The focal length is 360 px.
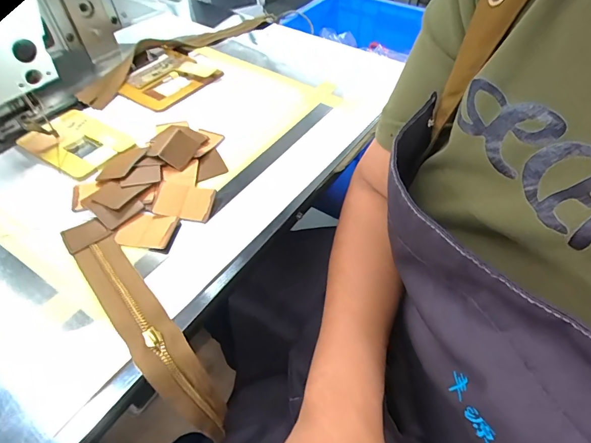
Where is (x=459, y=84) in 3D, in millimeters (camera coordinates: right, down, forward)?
(99, -82, 211)

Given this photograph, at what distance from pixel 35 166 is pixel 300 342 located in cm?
34.4

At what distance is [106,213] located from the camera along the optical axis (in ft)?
1.06

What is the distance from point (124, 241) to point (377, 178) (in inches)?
9.16

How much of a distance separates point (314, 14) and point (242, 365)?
771 mm

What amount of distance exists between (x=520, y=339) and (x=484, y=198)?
2.81 inches

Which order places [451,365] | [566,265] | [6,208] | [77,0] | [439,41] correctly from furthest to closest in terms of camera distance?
1. [77,0]
2. [6,208]
3. [439,41]
4. [451,365]
5. [566,265]

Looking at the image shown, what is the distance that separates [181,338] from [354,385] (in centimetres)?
12.8

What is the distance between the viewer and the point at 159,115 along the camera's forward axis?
1.401ft

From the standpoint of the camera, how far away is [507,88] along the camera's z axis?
17.7 cm

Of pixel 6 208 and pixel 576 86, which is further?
pixel 6 208

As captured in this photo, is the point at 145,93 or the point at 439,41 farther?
the point at 145,93

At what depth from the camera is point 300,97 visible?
0.44 metres

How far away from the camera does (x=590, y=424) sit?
5.16 inches

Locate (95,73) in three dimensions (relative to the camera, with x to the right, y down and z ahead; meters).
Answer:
(-0.261, -0.193, 0.483)

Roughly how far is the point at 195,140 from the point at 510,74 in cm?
29.1

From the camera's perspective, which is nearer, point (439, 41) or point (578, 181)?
point (578, 181)

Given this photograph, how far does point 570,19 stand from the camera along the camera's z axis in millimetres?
157

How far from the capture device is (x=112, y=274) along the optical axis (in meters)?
0.29

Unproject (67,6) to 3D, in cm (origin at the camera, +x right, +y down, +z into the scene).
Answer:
(-27.4, -26.0, 44.9)

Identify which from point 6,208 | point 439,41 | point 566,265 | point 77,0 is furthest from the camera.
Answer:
point 77,0

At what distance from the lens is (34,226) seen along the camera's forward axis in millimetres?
327

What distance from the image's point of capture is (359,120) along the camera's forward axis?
499mm
